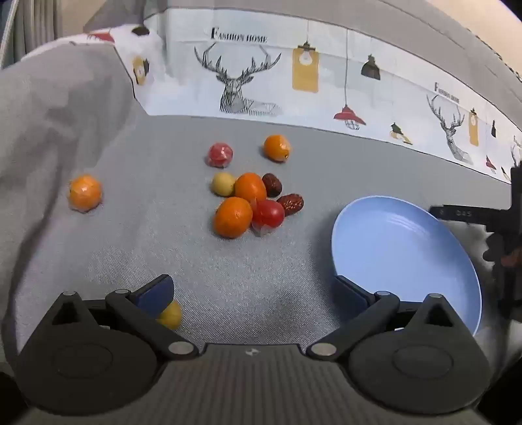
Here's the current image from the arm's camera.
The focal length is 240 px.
[INFO] the red fruit near x=220, y=155 est. width: 3.1 centimeters.
[INFO] depth reading for the small yellow fruit near x=223, y=182: 25.7 centimeters.
[INFO] nearer to lens (the blue plate near x=390, y=245 / the red fruit near x=220, y=155): The blue plate.
